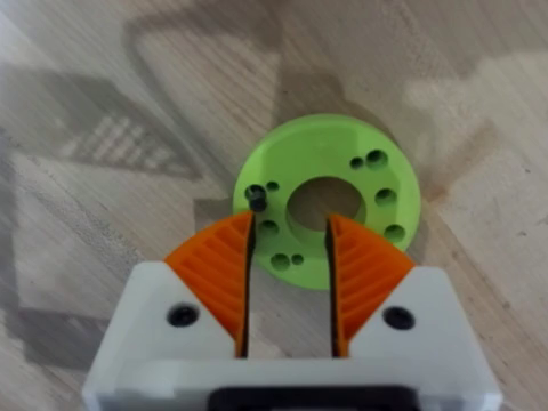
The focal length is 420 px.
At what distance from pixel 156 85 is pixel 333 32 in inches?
3.34

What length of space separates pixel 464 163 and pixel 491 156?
13 millimetres

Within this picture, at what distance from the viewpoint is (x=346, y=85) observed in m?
0.191

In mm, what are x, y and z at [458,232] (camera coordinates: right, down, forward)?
(97, 14, 218)

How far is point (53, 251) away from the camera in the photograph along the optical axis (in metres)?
0.240

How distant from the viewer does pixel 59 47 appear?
19.2cm

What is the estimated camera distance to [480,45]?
7.09 inches

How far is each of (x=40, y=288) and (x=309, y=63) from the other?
204 millimetres

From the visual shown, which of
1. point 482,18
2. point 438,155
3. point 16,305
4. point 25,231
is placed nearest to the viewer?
point 482,18

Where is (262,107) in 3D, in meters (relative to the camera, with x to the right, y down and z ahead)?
(-0.006, -0.046, 0.198)

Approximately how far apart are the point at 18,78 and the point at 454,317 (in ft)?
0.695

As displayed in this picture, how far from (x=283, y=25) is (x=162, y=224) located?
119 mm

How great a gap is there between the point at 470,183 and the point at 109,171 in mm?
184

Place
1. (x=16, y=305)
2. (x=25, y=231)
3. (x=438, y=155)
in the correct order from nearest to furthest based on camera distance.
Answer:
(x=438, y=155) → (x=25, y=231) → (x=16, y=305)

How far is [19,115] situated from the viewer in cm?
20.7

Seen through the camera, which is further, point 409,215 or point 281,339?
point 281,339

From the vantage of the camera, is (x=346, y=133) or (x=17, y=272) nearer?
(x=346, y=133)

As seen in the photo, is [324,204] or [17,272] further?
[17,272]

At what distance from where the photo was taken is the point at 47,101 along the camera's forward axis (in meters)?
0.203

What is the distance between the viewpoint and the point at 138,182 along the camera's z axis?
0.218 meters

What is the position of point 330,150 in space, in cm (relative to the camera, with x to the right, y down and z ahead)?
(2.6, -2.6, 19.1)

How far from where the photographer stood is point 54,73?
0.197 m

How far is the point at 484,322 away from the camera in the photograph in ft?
0.793
